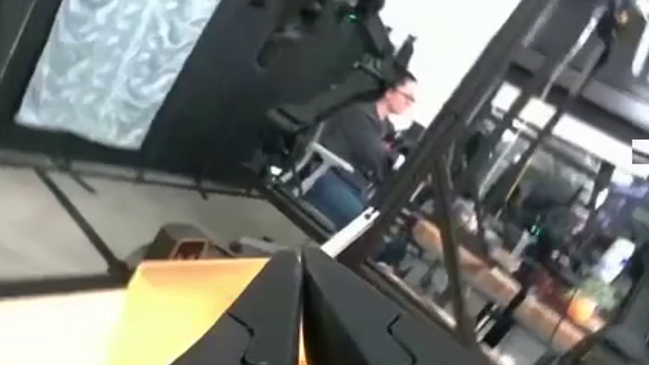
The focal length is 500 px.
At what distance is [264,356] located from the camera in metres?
0.061

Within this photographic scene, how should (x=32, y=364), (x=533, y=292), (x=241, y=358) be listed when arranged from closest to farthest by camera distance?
(x=241, y=358) → (x=32, y=364) → (x=533, y=292)

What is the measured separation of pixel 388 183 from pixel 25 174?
1.866 meters

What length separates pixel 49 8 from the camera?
1.916 metres

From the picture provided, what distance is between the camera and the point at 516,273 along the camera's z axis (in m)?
1.814

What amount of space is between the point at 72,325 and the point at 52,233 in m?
1.704

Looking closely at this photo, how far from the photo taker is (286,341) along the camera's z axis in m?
0.066

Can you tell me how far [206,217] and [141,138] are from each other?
53.9cm

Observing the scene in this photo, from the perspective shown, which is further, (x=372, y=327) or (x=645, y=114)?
(x=645, y=114)

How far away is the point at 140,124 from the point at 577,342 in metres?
2.235

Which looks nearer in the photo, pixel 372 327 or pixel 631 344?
pixel 372 327

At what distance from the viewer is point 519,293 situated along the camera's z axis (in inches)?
69.79

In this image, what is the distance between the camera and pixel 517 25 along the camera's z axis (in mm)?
789

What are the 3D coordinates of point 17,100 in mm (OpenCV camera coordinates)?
(-1327, -358, 2029)

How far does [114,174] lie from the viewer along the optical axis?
2506 mm

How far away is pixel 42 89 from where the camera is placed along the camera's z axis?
207.4 cm

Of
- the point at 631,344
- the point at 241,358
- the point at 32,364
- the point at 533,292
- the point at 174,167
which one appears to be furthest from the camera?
the point at 174,167

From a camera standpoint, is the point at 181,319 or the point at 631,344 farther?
the point at 631,344

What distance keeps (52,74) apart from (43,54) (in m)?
0.107

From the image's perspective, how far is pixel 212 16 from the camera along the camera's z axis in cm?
238.8

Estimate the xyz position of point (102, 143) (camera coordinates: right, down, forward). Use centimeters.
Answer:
(-111.1, -19.7, 239.6)

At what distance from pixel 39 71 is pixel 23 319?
6.813 ft

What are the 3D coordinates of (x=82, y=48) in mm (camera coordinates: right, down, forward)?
(-1054, -586, 2080)
